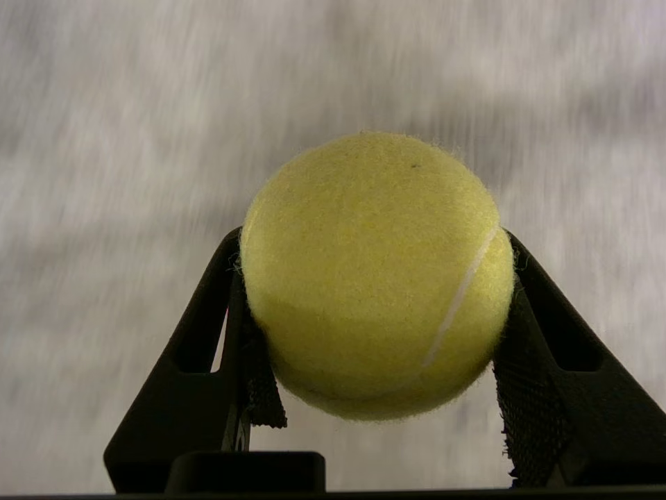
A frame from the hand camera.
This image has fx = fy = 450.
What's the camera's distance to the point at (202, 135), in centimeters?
Maybe 28.5 cm.
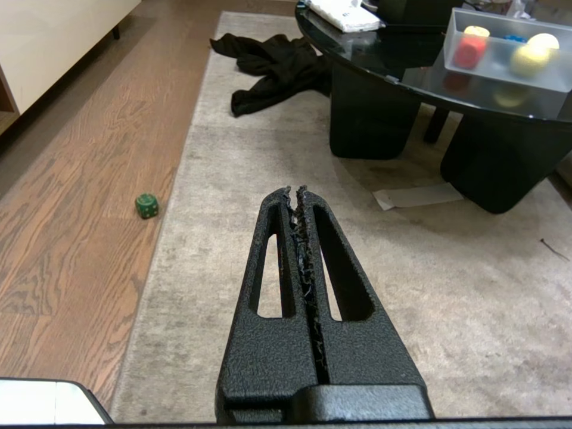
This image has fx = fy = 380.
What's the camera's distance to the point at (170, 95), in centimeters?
Maybe 145.3 cm.
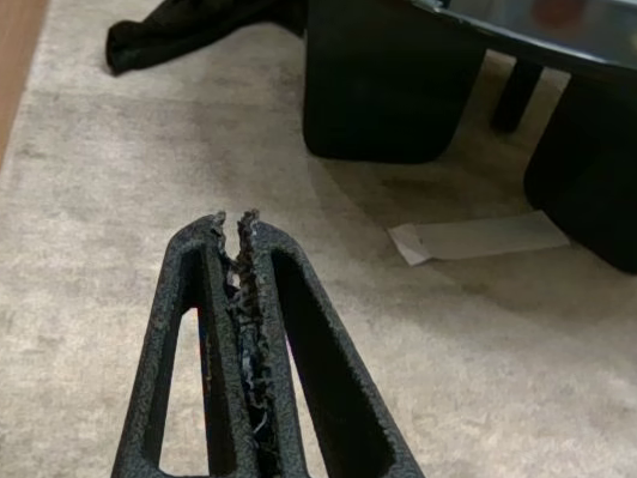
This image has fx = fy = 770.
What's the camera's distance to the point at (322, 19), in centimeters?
Maybe 113.0 cm.
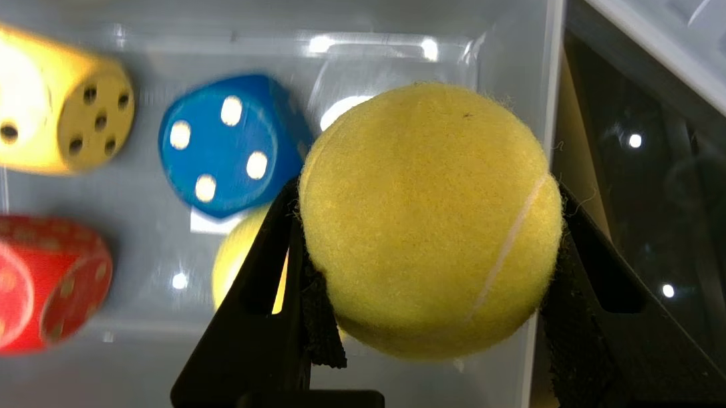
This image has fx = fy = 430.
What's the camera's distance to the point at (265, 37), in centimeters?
Maybe 20.2 cm.
